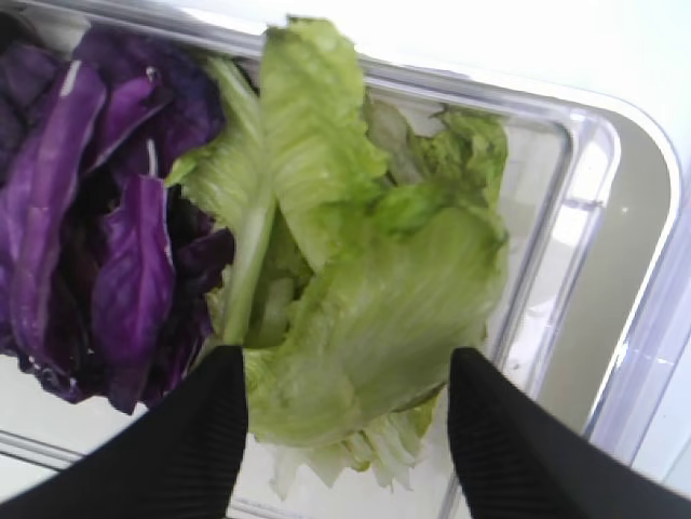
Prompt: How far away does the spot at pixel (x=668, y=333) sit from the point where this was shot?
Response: roughly 18.1 centimeters

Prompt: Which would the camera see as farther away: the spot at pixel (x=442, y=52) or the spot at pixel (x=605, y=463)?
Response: the spot at pixel (x=442, y=52)

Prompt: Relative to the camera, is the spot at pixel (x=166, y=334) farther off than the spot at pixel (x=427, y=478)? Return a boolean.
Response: false

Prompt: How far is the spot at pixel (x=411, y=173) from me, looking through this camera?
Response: roughly 15.4 centimeters

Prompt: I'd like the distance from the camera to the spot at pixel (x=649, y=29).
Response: roughly 15.6 centimeters

